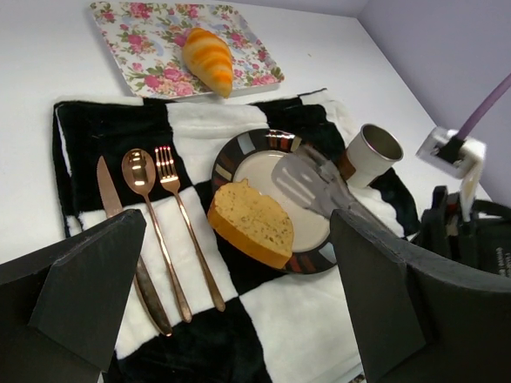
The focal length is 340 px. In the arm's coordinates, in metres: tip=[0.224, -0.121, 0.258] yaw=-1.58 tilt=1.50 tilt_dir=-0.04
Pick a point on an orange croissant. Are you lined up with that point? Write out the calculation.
Orange croissant: pixel (207, 58)
Spot straight below the gripper: (148, 324)
Offset right in the image ≈ 0.024 m
Offset up in the image ≈ 0.384 m
Image right, in the arm's axes = (cos(yaw), sin(yaw)) = (cos(-1.58), sin(-1.58)) = (-0.009, -1.000)
Image up, in the arm's axes = (-sin(yaw), cos(yaw)) = (1.000, -0.009)
Move = offset right * image right + offset up * image up = 0.024 * (-0.009, -1.000) + 0.384 * (1.000, -0.009) = (0.384, -0.027) m
New position = tip + move = (0.224, -0.121) + (0.384, -0.027) = (0.608, -0.148) m
Length of the move = sqrt(0.384^2 + (-0.027)^2) = 0.385 m
Lined up (within 0.02 m)? 0.385 >= 0.02, so no
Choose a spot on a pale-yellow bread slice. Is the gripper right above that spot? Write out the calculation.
Pale-yellow bread slice: pixel (251, 223)
Spot straight below the gripper: (148, 324)
Offset right in the image ≈ 0.094 m
Offset up in the image ≈ 0.110 m
Image right, in the arm's axes = (cos(yaw), sin(yaw)) = (cos(-1.58), sin(-1.58)) = (-0.009, -1.000)
Image up, in the arm's axes = (-sin(yaw), cos(yaw)) = (1.000, -0.009)
Move = offset right * image right + offset up * image up = 0.094 * (-0.009, -1.000) + 0.110 * (1.000, -0.009) = (0.109, -0.095) m
New position = tip + move = (0.224, -0.121) + (0.109, -0.095) = (0.333, -0.216) m
Length of the move = sqrt(0.109^2 + (-0.095)^2) = 0.145 m
Lined up (within 0.02 m)? 0.145 >= 0.02, so no
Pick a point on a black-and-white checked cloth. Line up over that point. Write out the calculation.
Black-and-white checked cloth: pixel (317, 330)
Spot straight below the gripper: (148, 324)
Offset right in the image ≈ 0.198 m
Offset up in the image ≈ 0.009 m
Image right, in the arm's axes = (cos(yaw), sin(yaw)) = (cos(-1.58), sin(-1.58)) = (-0.009, -1.000)
Image up, in the arm's axes = (-sin(yaw), cos(yaw)) = (1.000, -0.009)
Move = offset right * image right + offset up * image up = 0.198 * (-0.009, -1.000) + 0.009 * (1.000, -0.009) = (0.007, -0.198) m
New position = tip + move = (0.224, -0.121) + (0.007, -0.198) = (0.231, -0.319) m
Length of the move = sqrt(0.007^2 + (-0.198)^2) = 0.198 m
Already lined up (within 0.02 m)? 0.198 >= 0.02, so no
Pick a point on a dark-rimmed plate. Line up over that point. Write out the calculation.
Dark-rimmed plate: pixel (229, 153)
Spot straight below the gripper: (148, 324)
Offset right in the image ≈ 0.072 m
Offset up in the image ≈ 0.224 m
Image right, in the arm's axes = (cos(yaw), sin(yaw)) = (cos(-1.58), sin(-1.58)) = (-0.009, -1.000)
Image up, in the arm's axes = (-sin(yaw), cos(yaw)) = (1.000, -0.009)
Move = offset right * image right + offset up * image up = 0.072 * (-0.009, -1.000) + 0.224 * (1.000, -0.009) = (0.223, -0.074) m
New position = tip + move = (0.224, -0.121) + (0.223, -0.074) = (0.447, -0.195) m
Length of the move = sqrt(0.223^2 + (-0.074)^2) = 0.235 m
Already lined up (within 0.02 m)? 0.235 >= 0.02, so no
